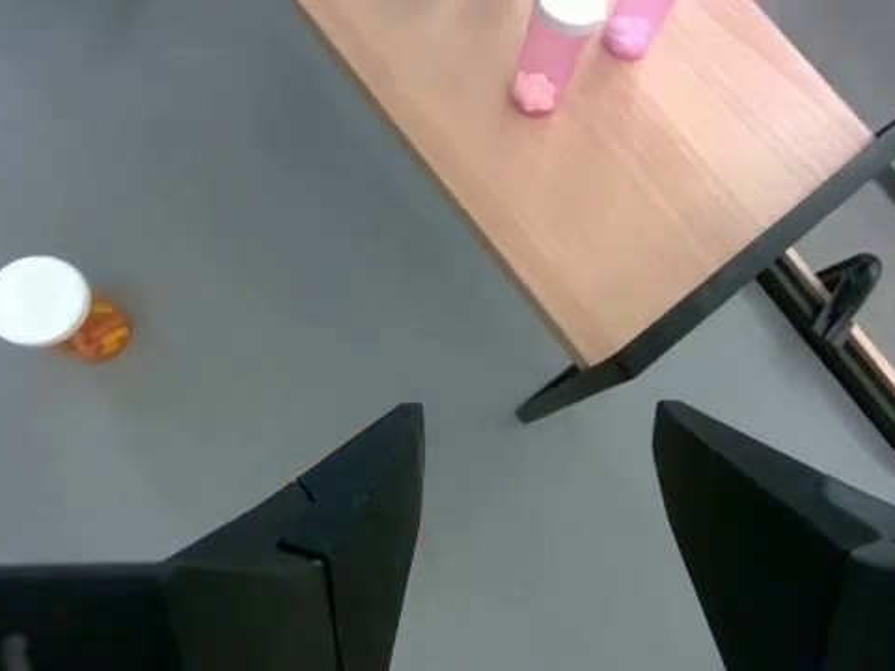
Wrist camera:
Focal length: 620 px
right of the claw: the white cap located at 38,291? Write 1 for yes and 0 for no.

0

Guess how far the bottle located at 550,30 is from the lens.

22.9cm, roughly.

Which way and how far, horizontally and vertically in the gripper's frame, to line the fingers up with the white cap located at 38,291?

The gripper should go 23.8cm left and 3.2cm down.

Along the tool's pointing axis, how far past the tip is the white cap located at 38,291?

The white cap located at 38,291: 19.3cm.

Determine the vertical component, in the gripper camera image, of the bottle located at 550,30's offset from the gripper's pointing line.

Moving 8.1cm up aligns it.

